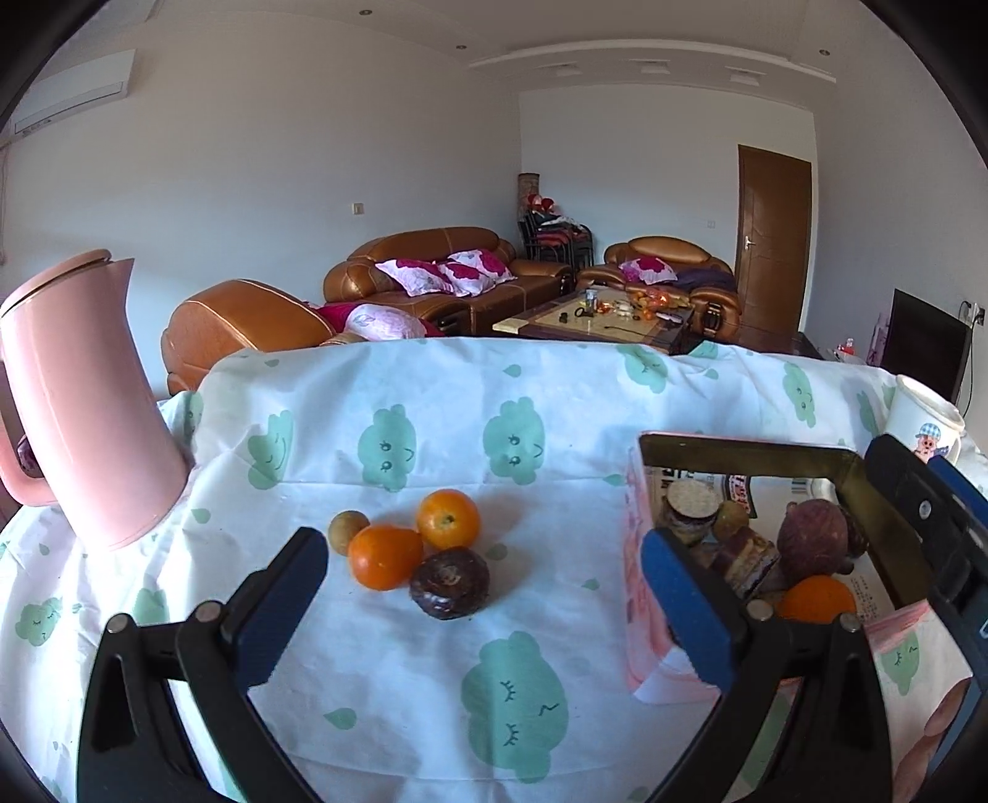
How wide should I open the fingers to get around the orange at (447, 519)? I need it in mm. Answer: About 33 mm.
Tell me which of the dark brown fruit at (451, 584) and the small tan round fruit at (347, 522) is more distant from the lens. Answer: I'd go with the small tan round fruit.
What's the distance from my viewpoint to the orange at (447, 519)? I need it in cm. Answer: I'd estimate 18.8 cm.
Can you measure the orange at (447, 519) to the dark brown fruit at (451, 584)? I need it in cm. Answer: It's about 3.6 cm.
